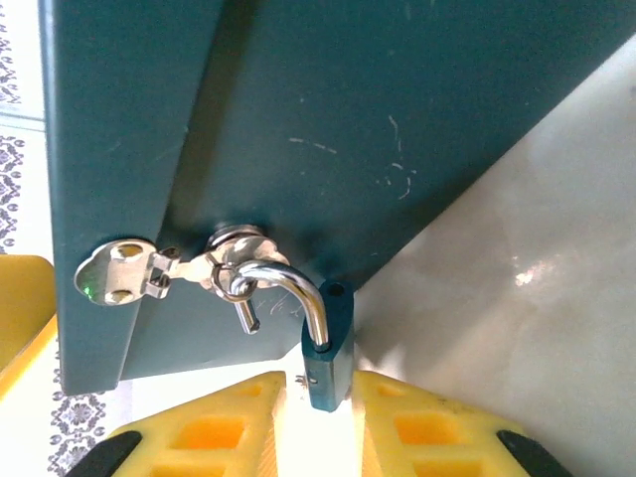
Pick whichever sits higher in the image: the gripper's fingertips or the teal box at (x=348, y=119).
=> The teal box at (x=348, y=119) is higher in the image.
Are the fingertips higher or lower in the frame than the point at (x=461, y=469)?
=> The fingertips are higher in the frame.
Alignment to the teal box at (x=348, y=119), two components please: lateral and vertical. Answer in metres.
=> It needs 0.004 m to the right and 0.064 m up.
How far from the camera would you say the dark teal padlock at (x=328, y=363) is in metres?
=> The dark teal padlock at (x=328, y=363) sits about 0.085 m away.
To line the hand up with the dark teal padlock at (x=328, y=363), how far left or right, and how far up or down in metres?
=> Slide 0.002 m to the right and 0.012 m up.
